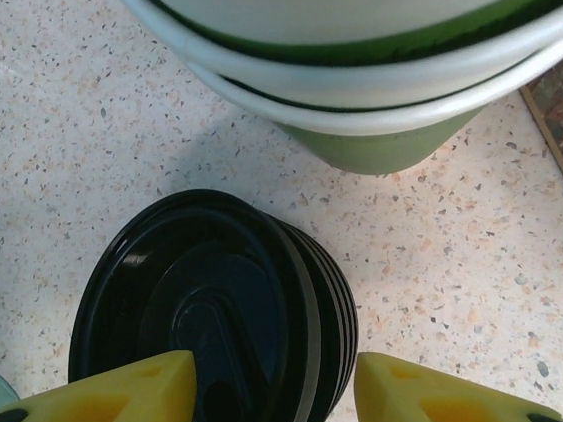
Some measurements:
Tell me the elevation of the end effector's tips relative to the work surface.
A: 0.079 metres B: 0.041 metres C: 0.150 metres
A: 0.079 metres
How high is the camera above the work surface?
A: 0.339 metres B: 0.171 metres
B: 0.171 metres
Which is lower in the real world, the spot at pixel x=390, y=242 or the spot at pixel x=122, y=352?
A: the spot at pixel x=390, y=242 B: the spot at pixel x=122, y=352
A: the spot at pixel x=390, y=242
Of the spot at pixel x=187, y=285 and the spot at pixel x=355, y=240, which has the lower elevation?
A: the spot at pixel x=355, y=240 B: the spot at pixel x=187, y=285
A: the spot at pixel x=355, y=240
